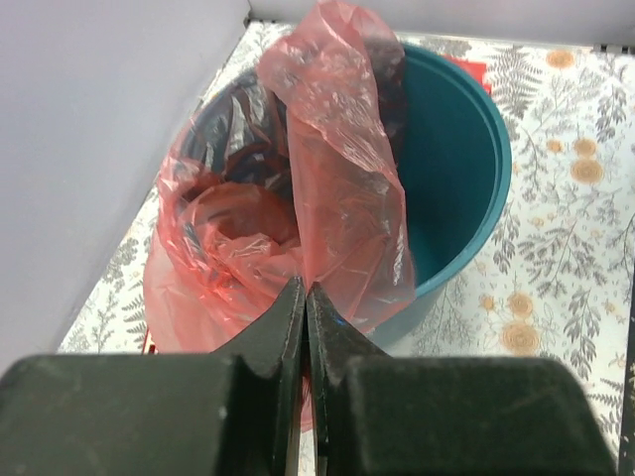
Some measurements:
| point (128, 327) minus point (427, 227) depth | 94 millimetres |
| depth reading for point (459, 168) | 335 millimetres |
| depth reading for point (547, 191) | 530 millimetres |
